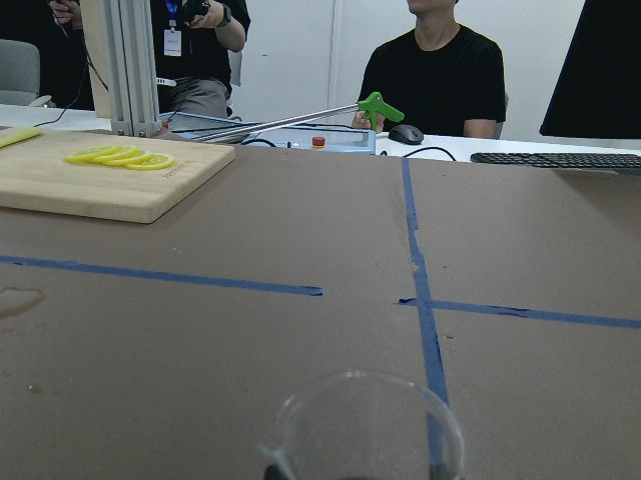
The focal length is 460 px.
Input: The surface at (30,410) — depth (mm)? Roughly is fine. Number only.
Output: 219
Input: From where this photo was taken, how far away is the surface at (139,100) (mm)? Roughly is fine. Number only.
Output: 661
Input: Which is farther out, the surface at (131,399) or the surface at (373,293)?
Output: surface at (373,293)
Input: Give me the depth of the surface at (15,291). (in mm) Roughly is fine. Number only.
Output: 311
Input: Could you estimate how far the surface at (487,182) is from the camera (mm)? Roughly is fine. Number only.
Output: 595
